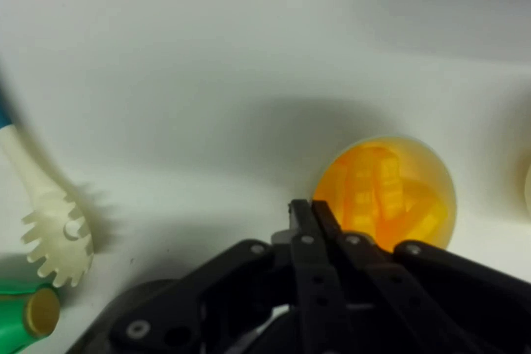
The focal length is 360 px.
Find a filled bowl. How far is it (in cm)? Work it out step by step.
Location: (430, 169)
Opposite edges: (332, 162), (455, 221)
Span in pixels = √((455 - 332)² + (221 - 162)²) = 136 px
Real span ≈ 6.6 cm
Depth = focal length × real span / span in pixels = 360 × 6.6 / 136 = 17.5 cm
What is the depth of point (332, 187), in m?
0.18
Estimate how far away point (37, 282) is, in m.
0.21
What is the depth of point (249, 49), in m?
0.20
